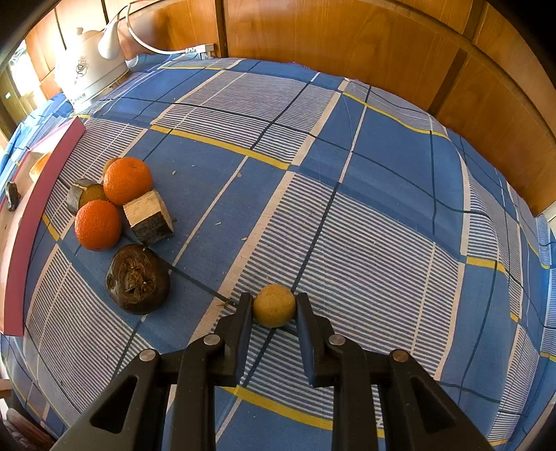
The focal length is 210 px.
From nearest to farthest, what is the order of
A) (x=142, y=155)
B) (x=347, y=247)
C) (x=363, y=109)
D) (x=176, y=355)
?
(x=176, y=355)
(x=347, y=247)
(x=142, y=155)
(x=363, y=109)

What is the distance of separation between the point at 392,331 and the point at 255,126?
205 millimetres

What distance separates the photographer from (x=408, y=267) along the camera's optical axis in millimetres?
135

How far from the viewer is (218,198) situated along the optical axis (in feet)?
0.497

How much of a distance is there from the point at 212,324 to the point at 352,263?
0.097m

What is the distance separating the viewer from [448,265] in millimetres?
135

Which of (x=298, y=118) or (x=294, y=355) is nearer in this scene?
(x=294, y=355)

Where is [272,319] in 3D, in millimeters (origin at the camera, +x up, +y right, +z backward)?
(-41, -1, -107)

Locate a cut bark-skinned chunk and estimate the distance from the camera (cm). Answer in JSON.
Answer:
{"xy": [149, 217], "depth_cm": 11.4}

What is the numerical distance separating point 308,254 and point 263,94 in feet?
0.652

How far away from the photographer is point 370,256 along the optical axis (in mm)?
137

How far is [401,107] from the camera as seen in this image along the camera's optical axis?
0.217m

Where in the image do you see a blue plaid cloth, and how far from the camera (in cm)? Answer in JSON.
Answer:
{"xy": [382, 194], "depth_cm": 15.6}

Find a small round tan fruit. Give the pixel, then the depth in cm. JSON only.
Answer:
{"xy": [274, 305], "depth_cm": 10.7}

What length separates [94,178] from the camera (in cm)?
15.8

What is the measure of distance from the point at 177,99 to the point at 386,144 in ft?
0.831

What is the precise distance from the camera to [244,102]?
0.200m

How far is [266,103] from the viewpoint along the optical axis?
199 millimetres

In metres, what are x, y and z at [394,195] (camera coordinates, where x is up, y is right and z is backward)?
(0.040, 0.102, -0.157)

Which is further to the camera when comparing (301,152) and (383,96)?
(383,96)
